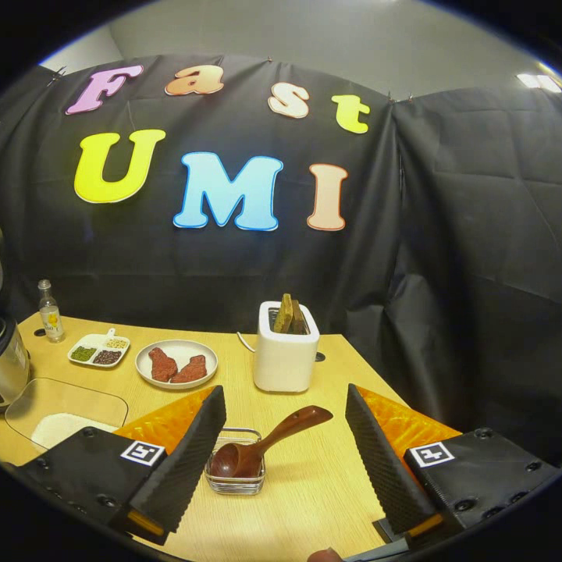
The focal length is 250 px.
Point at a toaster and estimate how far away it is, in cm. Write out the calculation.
Position in the image: (285, 351)
Edges: (256, 345), (316, 350)
Size in pixels = √((316 - 256)² + (350 - 345)²) = 60 px
True size ≈ 11.8 cm
Distance from the camera = focal length × true size / size in pixels = 250 × 11.8 / 60 = 49.2 cm
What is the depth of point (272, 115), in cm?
76.0
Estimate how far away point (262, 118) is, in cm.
75.1
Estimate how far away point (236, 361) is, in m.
0.616
